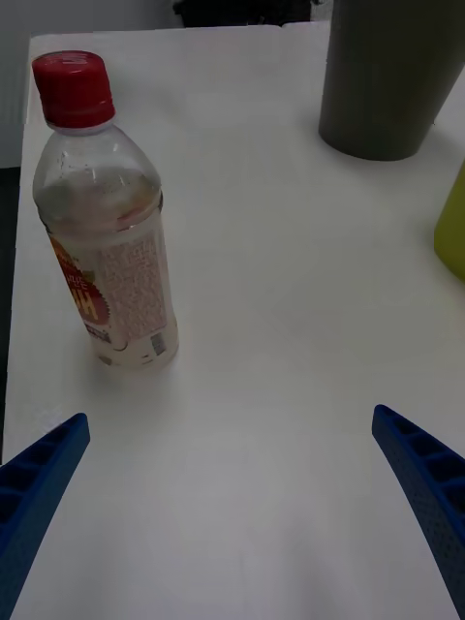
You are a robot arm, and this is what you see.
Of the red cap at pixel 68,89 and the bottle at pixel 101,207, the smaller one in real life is the red cap.
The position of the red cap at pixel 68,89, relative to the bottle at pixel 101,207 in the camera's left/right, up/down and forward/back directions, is 5 mm left, 42 mm up and 28 mm back.
